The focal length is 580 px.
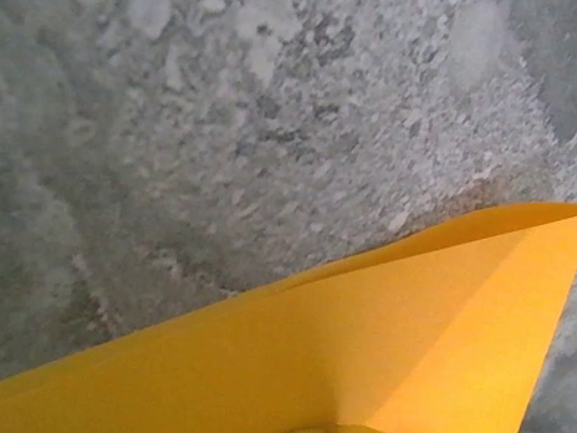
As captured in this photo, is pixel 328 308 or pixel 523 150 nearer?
pixel 328 308

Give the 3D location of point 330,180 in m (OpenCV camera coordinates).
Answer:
(0.005, -0.004, 0.072)

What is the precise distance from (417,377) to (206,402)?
0.04 meters

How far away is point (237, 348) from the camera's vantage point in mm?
70

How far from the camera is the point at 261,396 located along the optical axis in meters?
0.07

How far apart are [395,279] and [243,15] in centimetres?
4.2

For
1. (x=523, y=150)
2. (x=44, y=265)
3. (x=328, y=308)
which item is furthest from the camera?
(x=523, y=150)

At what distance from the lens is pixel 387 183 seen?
0.259 feet

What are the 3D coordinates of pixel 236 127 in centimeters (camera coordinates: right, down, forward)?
(-0.5, -0.9, 6.1)

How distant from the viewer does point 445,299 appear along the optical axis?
0.09 metres

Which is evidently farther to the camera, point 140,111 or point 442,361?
point 442,361

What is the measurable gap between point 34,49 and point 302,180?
1.27 inches

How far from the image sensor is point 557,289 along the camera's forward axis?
0.363ft

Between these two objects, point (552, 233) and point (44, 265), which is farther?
point (552, 233)

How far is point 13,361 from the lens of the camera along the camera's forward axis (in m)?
0.06

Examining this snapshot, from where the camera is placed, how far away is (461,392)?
10.6 cm

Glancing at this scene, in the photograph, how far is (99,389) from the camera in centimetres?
6.1

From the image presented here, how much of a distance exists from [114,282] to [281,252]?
21 millimetres

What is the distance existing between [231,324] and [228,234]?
0.036 ft

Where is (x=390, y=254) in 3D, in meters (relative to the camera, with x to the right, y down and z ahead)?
(0.015, 0.005, 0.082)

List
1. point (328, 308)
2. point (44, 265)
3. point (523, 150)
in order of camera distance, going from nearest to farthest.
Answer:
point (44, 265), point (328, 308), point (523, 150)

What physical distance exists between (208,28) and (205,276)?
2.6 cm

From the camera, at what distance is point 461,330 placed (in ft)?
0.32
